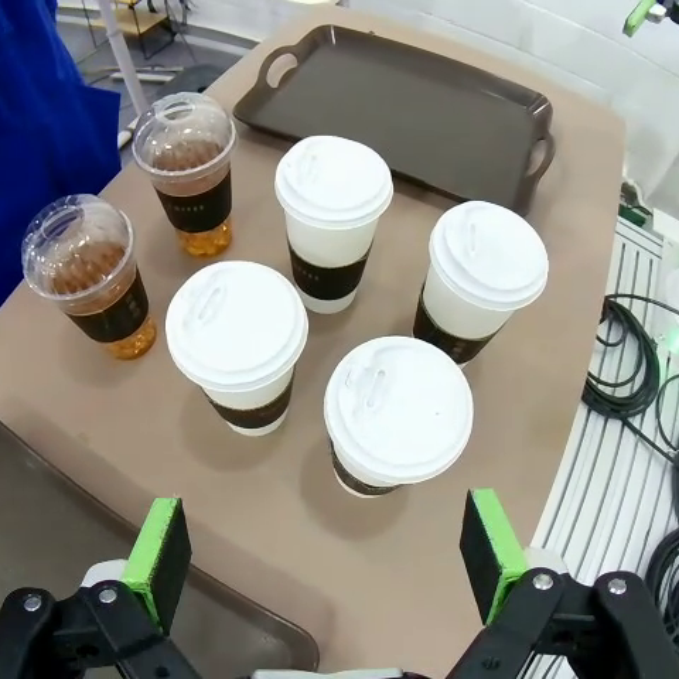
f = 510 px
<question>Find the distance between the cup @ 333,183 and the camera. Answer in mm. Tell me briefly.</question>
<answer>It's 364 millimeters away.</answer>
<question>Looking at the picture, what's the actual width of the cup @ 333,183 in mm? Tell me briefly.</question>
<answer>76 millimeters wide.</answer>
